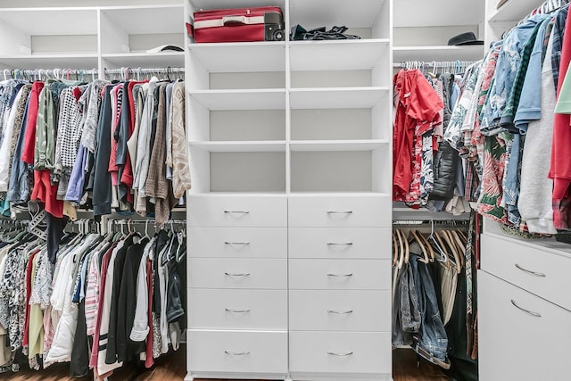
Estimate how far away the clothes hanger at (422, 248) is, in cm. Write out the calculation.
Edge pixels: (412, 230), (428, 261)
Real size ≈ 20.8 cm
Size in pixels = sqrt((428 - 412)^2 + (261 - 230)^2) = 35 px
Focal length ≈ 340 px
Distance = focal length * real size / size in pixels = 340 * 20.8 / 35 = 202.1 cm
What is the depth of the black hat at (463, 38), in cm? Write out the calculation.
Edge pixels: (447, 42), (483, 41)
Real size ≈ 21.0 cm
Size in pixels = sqrt((483 - 447)^2 + (42 - 41)^2) = 36 px
Distance = focal length * real size / size in pixels = 340 * 21.0 / 36 = 198.3 cm
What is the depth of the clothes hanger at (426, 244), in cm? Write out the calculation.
Edge pixels: (418, 231), (434, 261)
Real size ≈ 20.6 cm
Size in pixels = sqrt((434 - 418)^2 + (261 - 231)^2) = 34 px
Distance = focal length * real size / size in pixels = 340 * 20.6 / 34 = 206.0 cm
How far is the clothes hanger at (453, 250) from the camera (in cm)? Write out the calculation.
Edge pixels: (441, 231), (460, 271)
Real size ≈ 26.2 cm
Size in pixels = sqrt((460 - 441)^2 + (271 - 231)^2) = 44 px
Distance = focal length * real size / size in pixels = 340 * 26.2 / 44 = 202.5 cm
